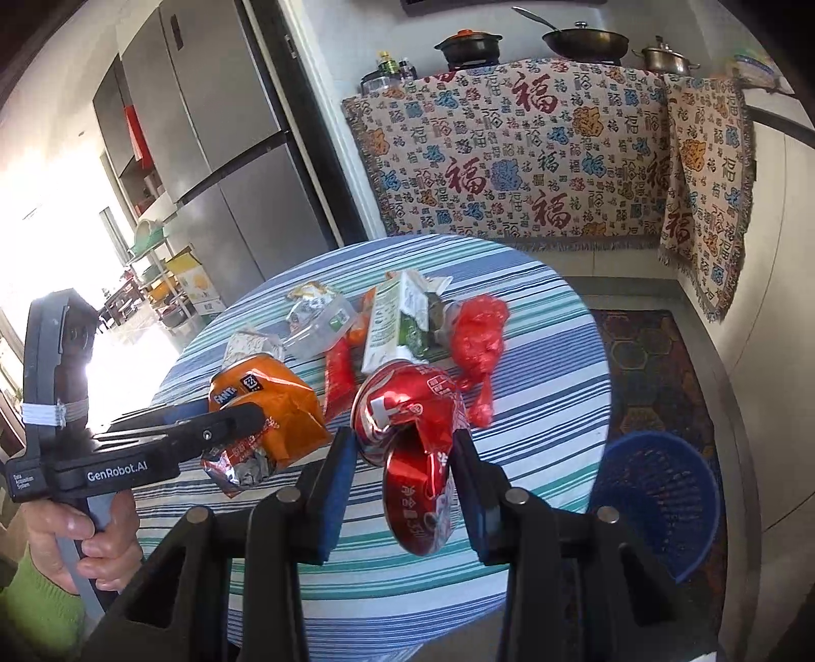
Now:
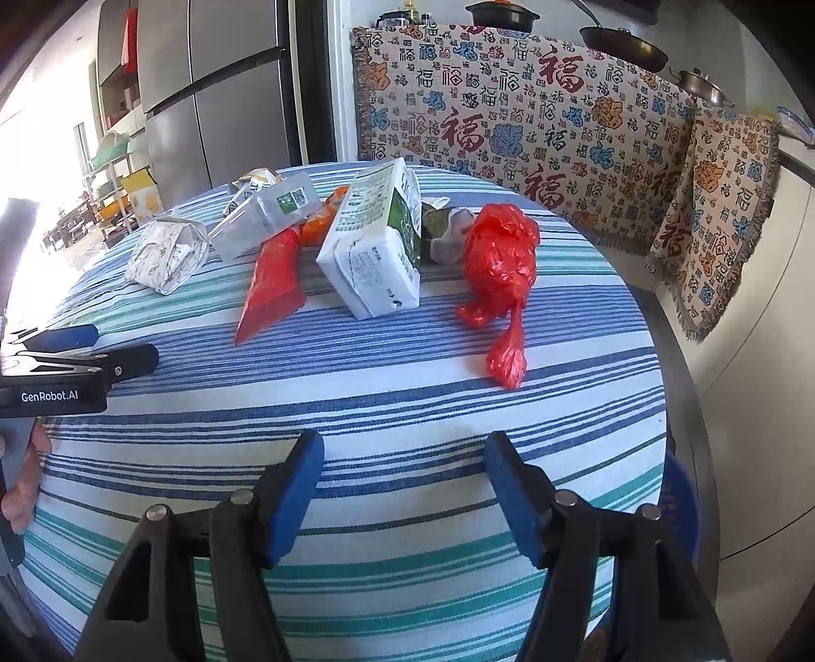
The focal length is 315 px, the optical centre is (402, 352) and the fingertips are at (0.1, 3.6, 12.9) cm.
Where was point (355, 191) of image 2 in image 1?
[378, 309]
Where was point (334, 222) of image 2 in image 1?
[368, 339]
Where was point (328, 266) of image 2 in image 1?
[368, 373]
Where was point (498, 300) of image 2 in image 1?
[475, 373]
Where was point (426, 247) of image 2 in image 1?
[432, 337]
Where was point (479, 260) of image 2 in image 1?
[459, 350]
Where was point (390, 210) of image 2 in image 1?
[399, 331]
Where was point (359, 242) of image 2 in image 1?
[384, 358]
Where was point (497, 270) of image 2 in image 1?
[470, 355]
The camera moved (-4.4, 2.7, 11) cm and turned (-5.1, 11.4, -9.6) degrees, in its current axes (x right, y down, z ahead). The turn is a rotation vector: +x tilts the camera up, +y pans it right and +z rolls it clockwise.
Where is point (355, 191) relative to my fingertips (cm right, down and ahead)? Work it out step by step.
Same point in image 1: (378, 309)
Lens distortion: too large to triangulate
Depth ≈ 17.9 cm
Right of the camera ≈ -3.0 cm
Down from the camera ≈ -10.2 cm
Offset = (right, down, depth) − fingertips = (-3.0, -10.2, 17.9) − (0.1, 3.6, 12.9) = (-3.1, -13.8, 5.0) cm
Would the fingertips close on that exact spot? no
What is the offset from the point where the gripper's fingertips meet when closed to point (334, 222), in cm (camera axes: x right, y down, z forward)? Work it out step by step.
Same point in image 1: (368, 339)
Lens distortion: too large to triangulate
Depth ≈ 16.2 cm
Right of the camera ≈ -3.8 cm
Down from the camera ≈ -7.2 cm
Offset = (right, down, depth) − fingertips = (-3.8, -7.2, 16.2) − (0.1, 3.6, 12.9) = (-3.9, -10.8, 3.3) cm
Would the fingertips close on that exact spot? no
